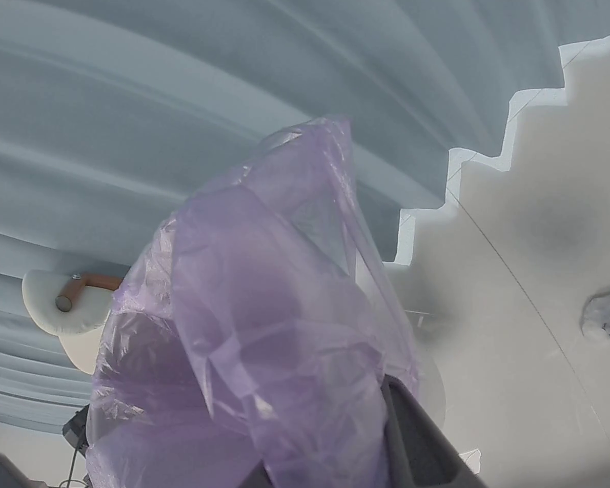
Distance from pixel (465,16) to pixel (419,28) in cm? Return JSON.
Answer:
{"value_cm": 12.6}
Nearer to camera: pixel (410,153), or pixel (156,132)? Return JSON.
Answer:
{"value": "pixel (156,132)"}
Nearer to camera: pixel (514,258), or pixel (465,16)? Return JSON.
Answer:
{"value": "pixel (465,16)"}
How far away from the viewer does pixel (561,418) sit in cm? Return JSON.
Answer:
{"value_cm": 26.7}
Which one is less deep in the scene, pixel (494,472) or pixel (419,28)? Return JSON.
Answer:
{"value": "pixel (419,28)"}
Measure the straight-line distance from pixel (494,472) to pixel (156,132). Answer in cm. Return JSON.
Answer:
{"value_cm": 85.8}
